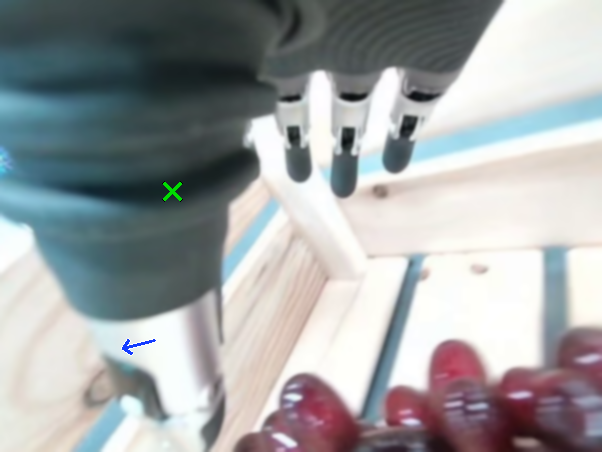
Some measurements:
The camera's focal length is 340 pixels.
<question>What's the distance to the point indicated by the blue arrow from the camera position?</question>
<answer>That's 62mm.</answer>
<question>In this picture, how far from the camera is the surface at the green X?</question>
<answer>Estimated at 52mm.</answer>
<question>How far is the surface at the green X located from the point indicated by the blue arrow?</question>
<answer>Straight line: 33mm.</answer>
